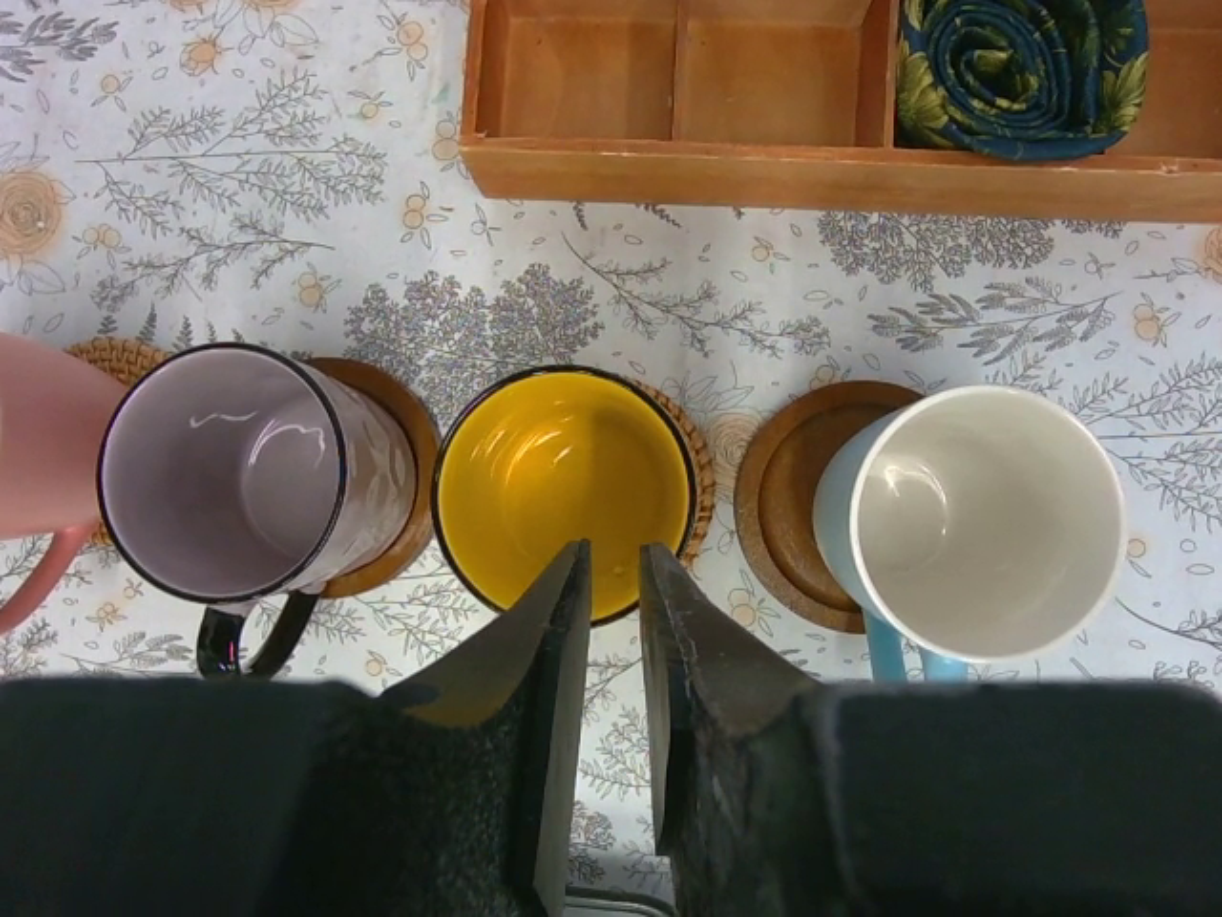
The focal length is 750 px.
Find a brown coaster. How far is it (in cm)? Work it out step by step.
Pixel: (791, 449)
Endpoints: (788, 607), (841, 382)
Span in pixels = sqrt((841 - 788)**2 + (607 - 382)**2) = 231 px
True span ~ 10.0 cm
Distance = focal length * true span / span in pixels = 750 * 10.0 / 231 = 32.5 cm
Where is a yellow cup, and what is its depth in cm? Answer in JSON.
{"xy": [562, 457], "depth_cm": 33.0}
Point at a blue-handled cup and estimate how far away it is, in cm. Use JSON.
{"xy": [969, 514], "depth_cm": 30.6}
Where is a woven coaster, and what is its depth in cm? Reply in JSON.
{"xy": [125, 358], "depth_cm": 34.8}
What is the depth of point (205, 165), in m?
0.36
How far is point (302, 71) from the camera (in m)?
0.36
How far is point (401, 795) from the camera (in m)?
0.04
